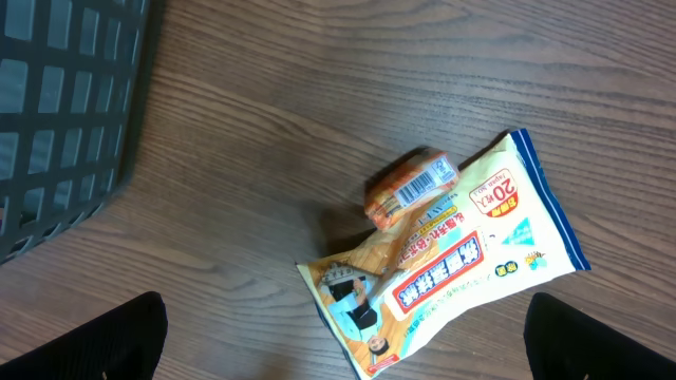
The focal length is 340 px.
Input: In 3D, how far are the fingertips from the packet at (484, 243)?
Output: about 8.8 in
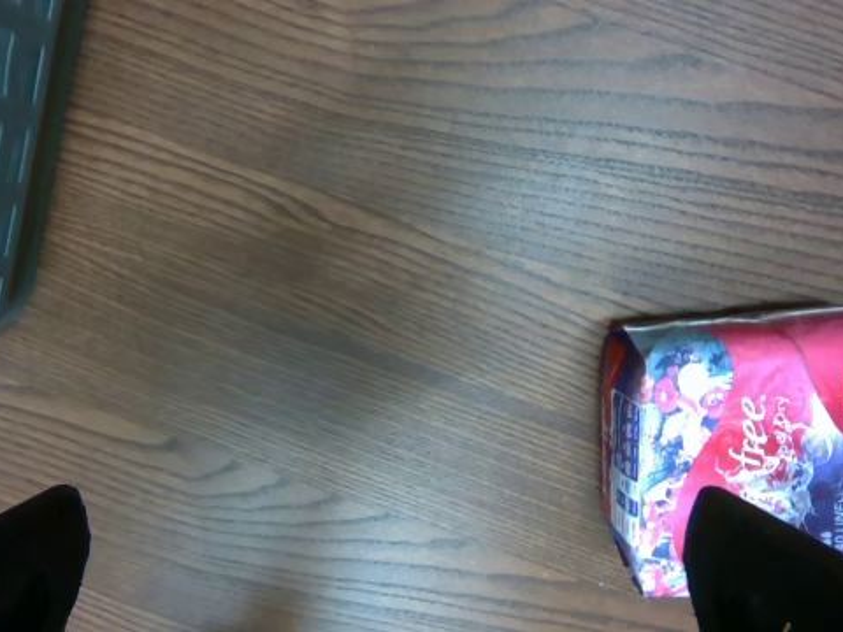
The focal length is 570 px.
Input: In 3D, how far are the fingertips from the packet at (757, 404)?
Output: about 8.9 in
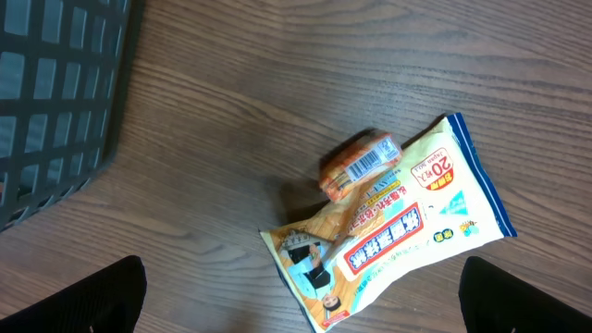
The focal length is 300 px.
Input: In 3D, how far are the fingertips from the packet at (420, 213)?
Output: about 8.7 in
